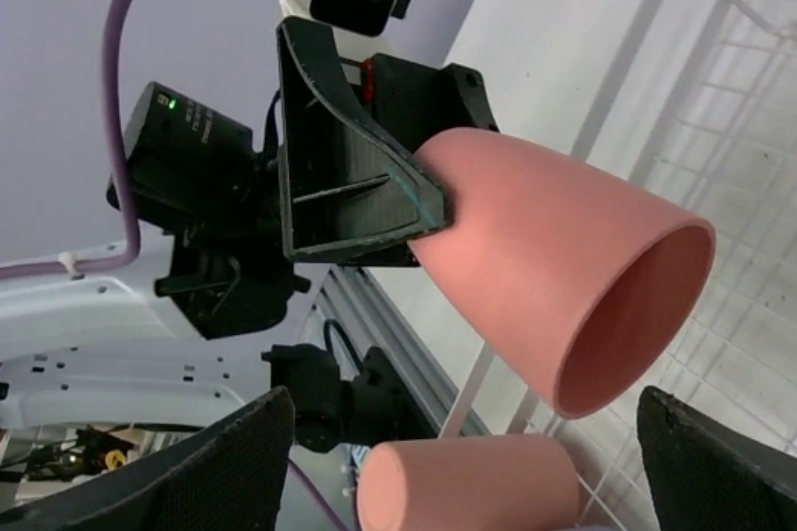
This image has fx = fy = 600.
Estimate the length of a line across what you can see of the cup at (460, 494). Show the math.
Actual span ≈ 14.3 cm
Edges: (359, 502), (577, 486)
Span in the image = √((577 - 359)² + (502 - 486)²) = 219 px
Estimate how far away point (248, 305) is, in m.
0.374
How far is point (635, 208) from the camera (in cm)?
16.8
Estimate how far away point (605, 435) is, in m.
0.423
